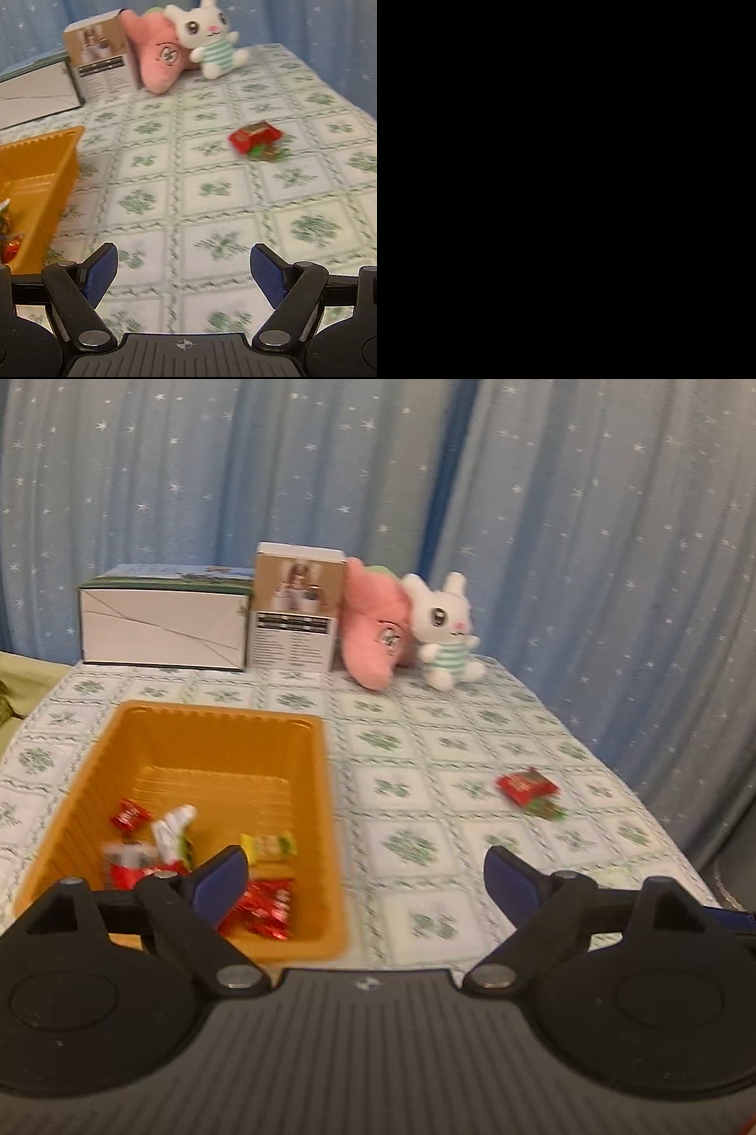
* **the small green-and-red snack at (267, 153) depth (from camera) (millimeters):** 400
* **greater camera distance (the red snack packet at (253, 137), the spot at (65, 81)):** spot at (65, 81)
* **the spot at (203, 68) distance from viewpoint (millimeters):** 615
* **the spot at (303, 179) or the spot at (12, 90) farther away:** spot at (12, 90)
* **the spot at (301, 181)/the spot at (352, 23) farther from lens:** spot at (352, 23)
* **range to the spot at (277, 193) (millimeters):** 359
